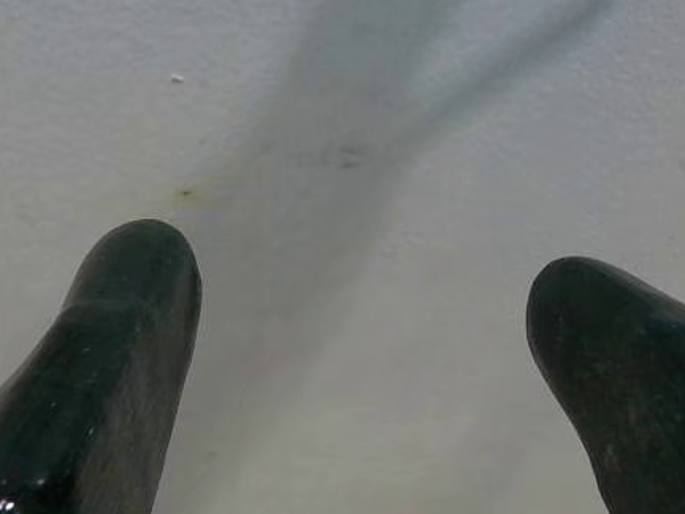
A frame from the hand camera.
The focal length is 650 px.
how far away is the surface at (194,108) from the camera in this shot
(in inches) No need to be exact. 11 in or so.
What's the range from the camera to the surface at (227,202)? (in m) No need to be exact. Approximately 0.32 m.
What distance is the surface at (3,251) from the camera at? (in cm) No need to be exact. That's 32 cm.
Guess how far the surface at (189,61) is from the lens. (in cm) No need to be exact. Close to 27 cm.
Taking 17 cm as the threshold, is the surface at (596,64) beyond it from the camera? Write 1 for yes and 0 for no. 1
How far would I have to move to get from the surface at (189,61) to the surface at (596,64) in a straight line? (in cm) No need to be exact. Just about 19 cm.
